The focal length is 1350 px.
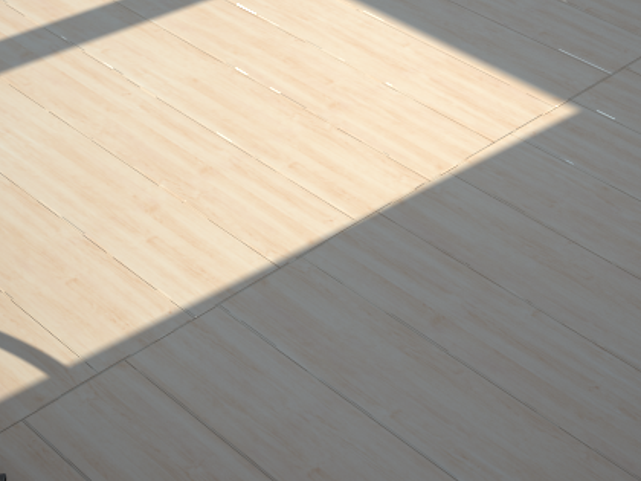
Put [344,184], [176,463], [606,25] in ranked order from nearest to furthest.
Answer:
[176,463]
[344,184]
[606,25]

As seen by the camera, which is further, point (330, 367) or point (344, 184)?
point (344, 184)

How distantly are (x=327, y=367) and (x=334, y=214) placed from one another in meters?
0.55

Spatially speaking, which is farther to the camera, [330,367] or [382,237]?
[382,237]

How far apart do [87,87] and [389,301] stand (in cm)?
126

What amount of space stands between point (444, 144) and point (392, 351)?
824 mm

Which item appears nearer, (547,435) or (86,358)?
(547,435)

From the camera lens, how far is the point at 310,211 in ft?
11.1

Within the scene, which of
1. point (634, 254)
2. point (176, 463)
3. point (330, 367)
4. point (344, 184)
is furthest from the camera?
point (344, 184)

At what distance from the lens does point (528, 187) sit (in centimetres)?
342

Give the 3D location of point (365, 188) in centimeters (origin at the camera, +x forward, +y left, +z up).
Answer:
(344, -11, 13)

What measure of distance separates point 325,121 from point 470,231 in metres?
0.62

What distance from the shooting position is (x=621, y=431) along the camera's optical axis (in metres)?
2.73

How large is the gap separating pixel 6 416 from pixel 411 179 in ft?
3.85

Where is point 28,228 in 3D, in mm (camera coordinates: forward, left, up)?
(3362, 700, 32)

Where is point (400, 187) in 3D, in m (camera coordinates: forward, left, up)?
(3.44, -0.20, 0.14)

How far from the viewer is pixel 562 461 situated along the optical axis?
2674mm

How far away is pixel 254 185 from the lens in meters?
3.47

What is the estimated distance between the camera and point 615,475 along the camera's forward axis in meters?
2.64

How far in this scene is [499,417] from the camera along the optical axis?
278cm

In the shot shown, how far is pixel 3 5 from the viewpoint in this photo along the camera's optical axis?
169 inches

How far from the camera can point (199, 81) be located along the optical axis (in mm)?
3881

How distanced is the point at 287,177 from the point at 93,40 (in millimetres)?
948
